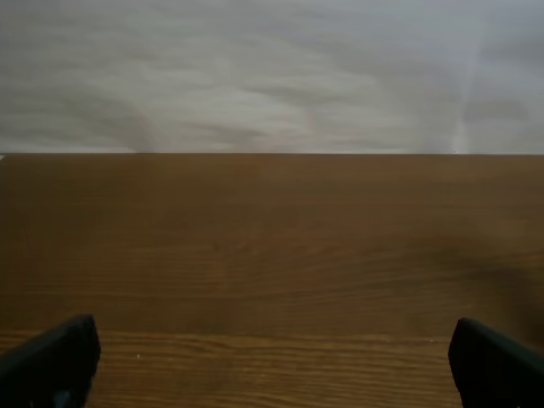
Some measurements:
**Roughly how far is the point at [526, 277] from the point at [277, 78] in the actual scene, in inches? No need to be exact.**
17 inches

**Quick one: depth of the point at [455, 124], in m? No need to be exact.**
0.60 metres

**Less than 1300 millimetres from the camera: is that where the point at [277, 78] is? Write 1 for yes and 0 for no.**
1

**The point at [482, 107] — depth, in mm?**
581 millimetres

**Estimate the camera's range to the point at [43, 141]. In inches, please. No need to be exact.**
25 inches

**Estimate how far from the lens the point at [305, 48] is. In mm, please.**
548 millimetres

